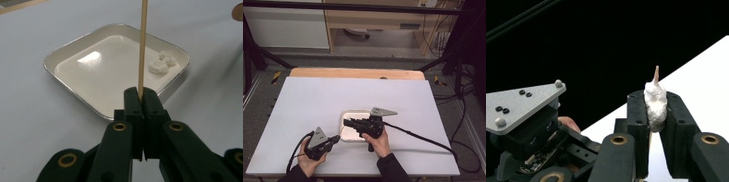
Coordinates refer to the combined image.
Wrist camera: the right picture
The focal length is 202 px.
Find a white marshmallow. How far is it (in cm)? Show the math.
Location: (654, 106)
Endpoints: (644, 101), (666, 97)
Size in the image = √((666 − 644)² + (101 − 97)²) = 22 px
Real size ≈ 1.1 cm
Distance = focal length × real size / size in the image = 202 × 1.1 / 22 = 10.1 cm
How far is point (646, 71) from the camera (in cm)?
120.1
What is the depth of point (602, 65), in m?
1.110
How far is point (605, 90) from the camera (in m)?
1.149
